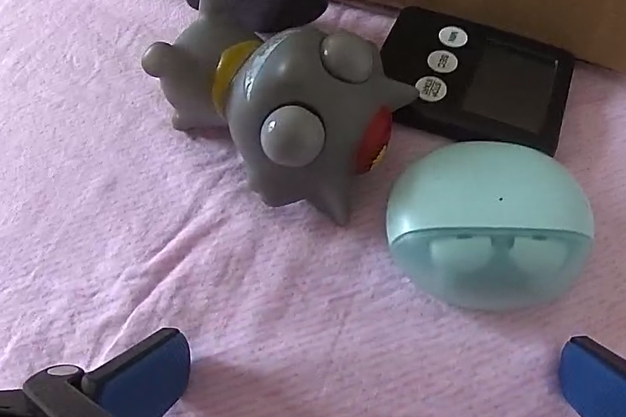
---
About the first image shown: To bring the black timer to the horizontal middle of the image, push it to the left.
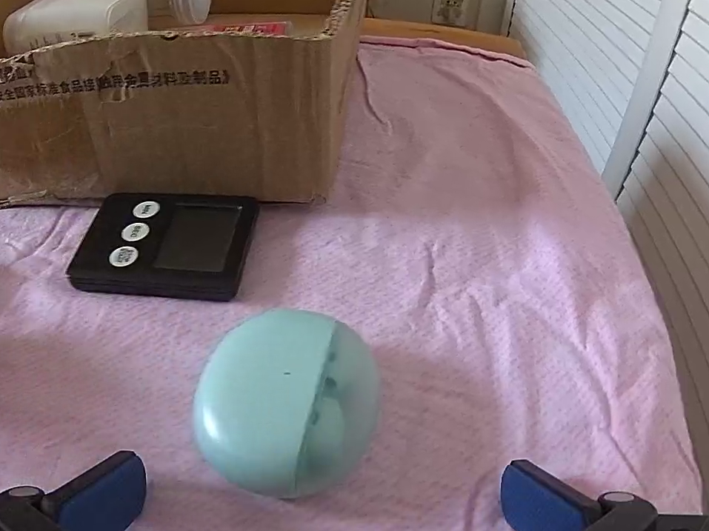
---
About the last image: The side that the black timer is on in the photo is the left.
